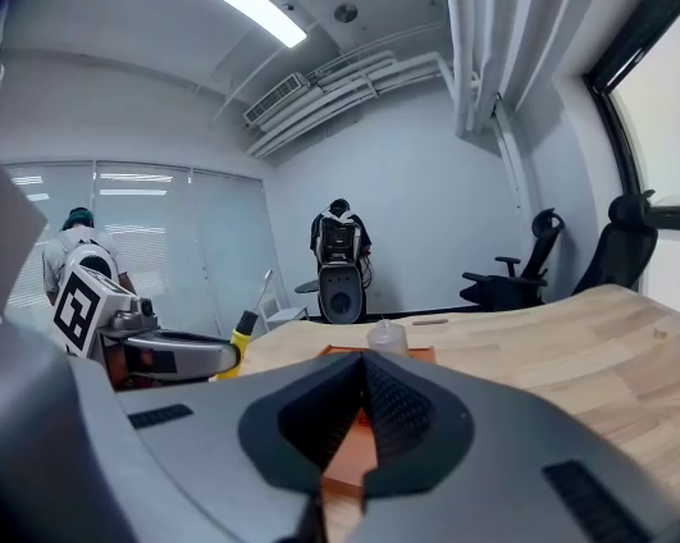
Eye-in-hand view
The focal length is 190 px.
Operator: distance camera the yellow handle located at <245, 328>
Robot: 0.6 feet.
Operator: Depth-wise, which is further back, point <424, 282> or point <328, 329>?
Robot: Point <424, 282>.
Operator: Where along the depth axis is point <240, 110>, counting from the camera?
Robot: 7.5 feet.
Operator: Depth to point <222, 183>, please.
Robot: 7.3 feet.
